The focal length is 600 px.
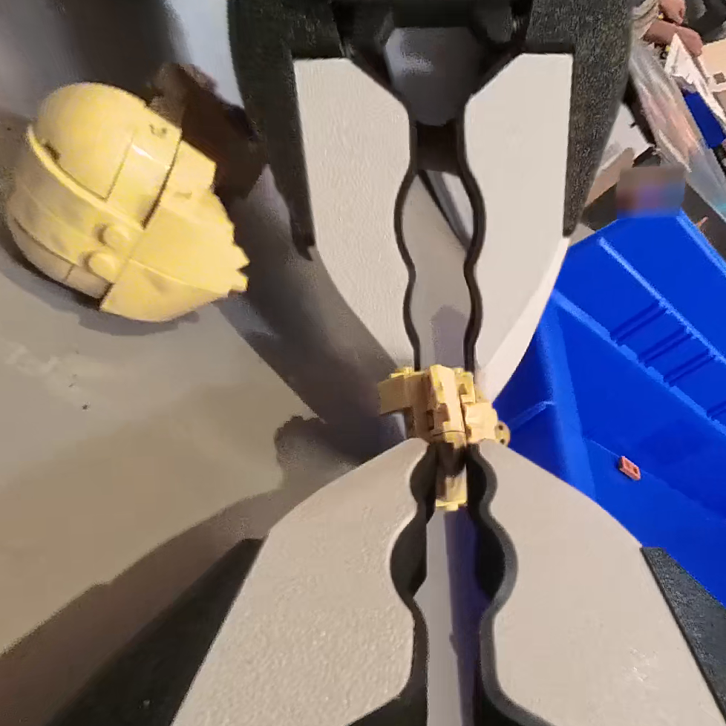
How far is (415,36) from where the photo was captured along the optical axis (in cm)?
17.4

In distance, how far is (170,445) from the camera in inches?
6.37

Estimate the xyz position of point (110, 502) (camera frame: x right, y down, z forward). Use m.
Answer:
(-0.056, 0.034, 0.144)

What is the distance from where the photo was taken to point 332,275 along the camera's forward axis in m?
0.169

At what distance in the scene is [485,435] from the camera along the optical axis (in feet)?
0.461

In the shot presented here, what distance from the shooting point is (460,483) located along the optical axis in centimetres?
13.7

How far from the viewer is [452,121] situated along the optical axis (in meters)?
0.196

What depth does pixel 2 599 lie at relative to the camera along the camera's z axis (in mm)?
121

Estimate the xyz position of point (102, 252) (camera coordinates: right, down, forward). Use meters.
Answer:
(-0.055, -0.021, 0.150)

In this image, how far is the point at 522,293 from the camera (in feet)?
0.541

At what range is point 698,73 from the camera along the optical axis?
2422mm

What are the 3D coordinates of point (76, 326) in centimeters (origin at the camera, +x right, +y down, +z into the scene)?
(-6.8, -0.6, 16.7)
